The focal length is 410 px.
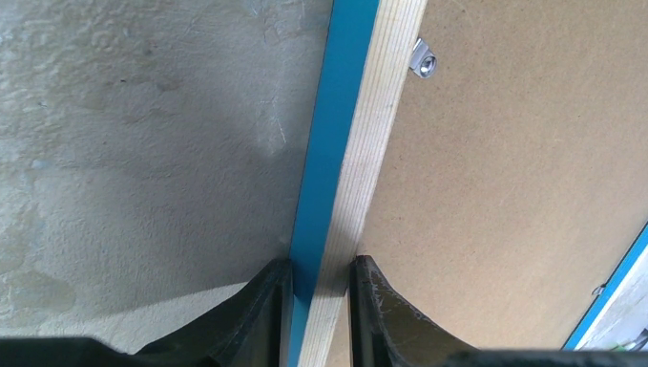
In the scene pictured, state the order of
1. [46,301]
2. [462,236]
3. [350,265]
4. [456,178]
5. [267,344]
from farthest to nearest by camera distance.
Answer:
1. [462,236]
2. [456,178]
3. [350,265]
4. [46,301]
5. [267,344]

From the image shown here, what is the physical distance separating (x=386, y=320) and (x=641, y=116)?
21.9 cm

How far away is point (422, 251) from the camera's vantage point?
17.6 cm

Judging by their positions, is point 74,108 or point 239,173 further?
point 239,173

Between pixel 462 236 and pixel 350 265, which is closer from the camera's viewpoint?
pixel 350 265

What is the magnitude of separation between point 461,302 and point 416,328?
155 millimetres

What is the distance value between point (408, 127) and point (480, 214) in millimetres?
73

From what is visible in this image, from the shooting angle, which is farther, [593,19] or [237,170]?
[593,19]

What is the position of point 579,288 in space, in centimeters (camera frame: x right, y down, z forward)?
(20.9, 8.5, 32.1)

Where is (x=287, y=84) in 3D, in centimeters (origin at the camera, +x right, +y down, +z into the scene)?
(-1.0, -2.7, 11.5)

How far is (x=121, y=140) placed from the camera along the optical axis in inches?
3.99

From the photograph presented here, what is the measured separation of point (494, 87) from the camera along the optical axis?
0.146m

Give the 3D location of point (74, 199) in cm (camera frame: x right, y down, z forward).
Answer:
(-6.1, 0.4, 10.3)

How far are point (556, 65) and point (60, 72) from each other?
0.537 feet

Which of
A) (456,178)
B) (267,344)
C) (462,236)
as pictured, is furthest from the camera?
(462,236)

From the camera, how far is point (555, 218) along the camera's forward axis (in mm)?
225

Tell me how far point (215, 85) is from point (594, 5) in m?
0.143

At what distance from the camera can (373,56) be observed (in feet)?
0.348

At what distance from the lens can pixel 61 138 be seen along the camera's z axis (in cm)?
9.5

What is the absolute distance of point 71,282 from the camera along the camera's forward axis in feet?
0.372

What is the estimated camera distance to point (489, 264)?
21.2cm

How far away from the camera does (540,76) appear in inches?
6.14

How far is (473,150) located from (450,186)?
17 millimetres
